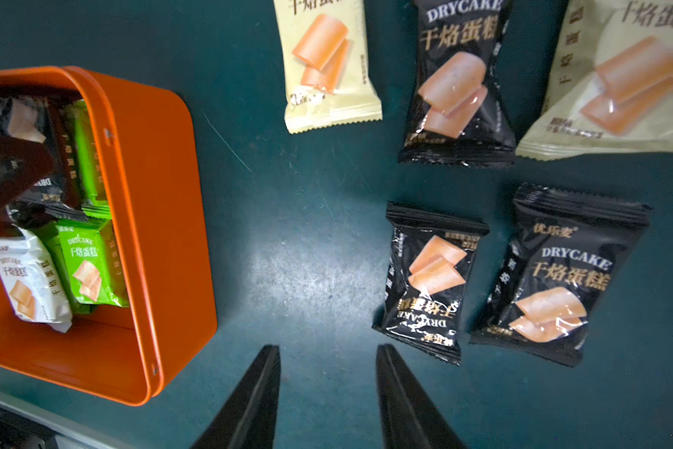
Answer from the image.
1. Compared with the black cookie packet near [460, 131], does the green pack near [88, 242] need the focus ring turned more toward minimum focus?
no
2. Imagine looking back at the camera from the far side of the scene. Would the black cookie packet near [460, 131] be on your left or right compared to the pale yellow packet near [322, 28]?
left
3. If the pale yellow packet near [322, 28] and the black cookie packet near [460, 131] swapped places, which one would move leftward in the picture, the black cookie packet near [460, 131] or the pale yellow packet near [322, 28]?
the black cookie packet
4. If the green pack were pushed to the right in the image, would it end up nearer the photo's centre?
yes
5. In a depth image where larger numbers mean farther from the camera, which would have the larger value, the black cookie packet near [460, 131] or the green pack?
the green pack
6. Is the green pack closest to the left or right edge of the photo?
left
